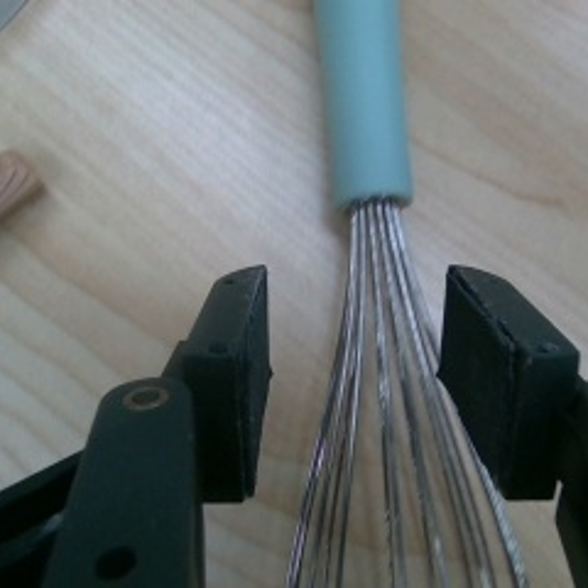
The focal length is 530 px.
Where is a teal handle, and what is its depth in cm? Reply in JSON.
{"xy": [363, 99], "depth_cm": 14.0}
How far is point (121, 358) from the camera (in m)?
0.153
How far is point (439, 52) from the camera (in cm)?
16.8
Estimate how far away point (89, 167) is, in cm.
15.7
